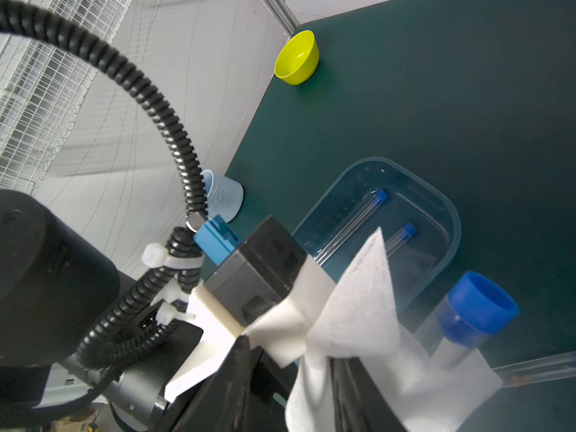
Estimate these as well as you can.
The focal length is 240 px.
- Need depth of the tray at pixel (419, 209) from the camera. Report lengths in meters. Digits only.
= 0.321
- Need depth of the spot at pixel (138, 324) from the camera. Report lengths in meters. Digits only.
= 0.126
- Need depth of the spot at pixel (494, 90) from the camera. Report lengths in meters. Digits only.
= 0.315
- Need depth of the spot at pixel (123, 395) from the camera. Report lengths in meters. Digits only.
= 0.127
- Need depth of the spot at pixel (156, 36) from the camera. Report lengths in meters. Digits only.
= 0.500
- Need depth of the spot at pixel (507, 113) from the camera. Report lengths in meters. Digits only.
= 0.298
